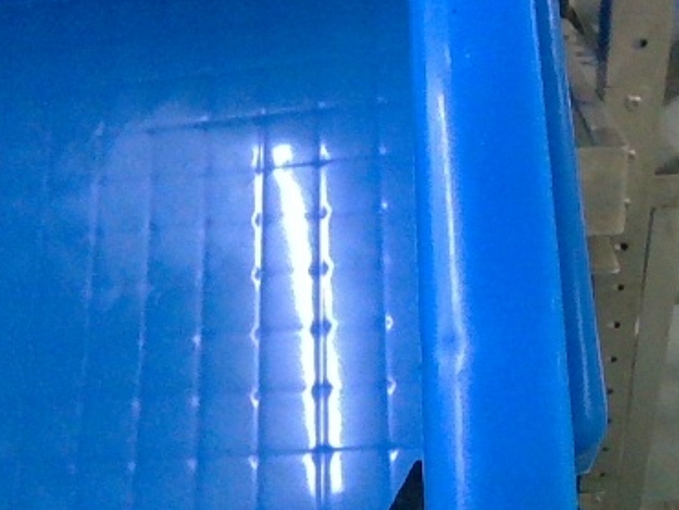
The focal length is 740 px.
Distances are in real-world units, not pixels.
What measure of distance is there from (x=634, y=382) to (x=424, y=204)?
2.725ft

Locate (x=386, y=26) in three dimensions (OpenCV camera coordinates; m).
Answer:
(0.018, -0.087, 0.286)

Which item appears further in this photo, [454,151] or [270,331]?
[270,331]

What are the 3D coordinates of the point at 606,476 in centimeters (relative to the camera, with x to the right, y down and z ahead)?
(33.5, 27.8, 88.3)

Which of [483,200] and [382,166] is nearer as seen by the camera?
[483,200]

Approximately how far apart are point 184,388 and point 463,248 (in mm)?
190

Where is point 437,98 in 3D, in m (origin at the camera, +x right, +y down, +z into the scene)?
(0.012, -0.018, 0.087)

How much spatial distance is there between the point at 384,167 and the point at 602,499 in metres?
0.807

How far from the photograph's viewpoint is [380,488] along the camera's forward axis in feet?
0.749

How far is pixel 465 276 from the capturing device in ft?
0.258

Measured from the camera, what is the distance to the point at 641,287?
30.21 inches

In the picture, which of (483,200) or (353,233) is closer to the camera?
(483,200)

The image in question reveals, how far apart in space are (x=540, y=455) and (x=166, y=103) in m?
0.245

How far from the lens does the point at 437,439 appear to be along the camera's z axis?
7.3cm

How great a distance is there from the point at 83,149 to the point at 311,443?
142mm

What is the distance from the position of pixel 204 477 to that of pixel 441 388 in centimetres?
18.3

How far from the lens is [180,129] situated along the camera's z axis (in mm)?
283

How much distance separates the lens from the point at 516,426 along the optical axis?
72mm

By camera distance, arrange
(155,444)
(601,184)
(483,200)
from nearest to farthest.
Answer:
(483,200) < (155,444) < (601,184)

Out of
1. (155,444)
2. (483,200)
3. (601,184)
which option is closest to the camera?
(483,200)

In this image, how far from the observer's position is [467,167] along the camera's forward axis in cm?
8.3

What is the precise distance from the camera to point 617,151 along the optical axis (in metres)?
0.522

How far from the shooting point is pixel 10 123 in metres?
0.298
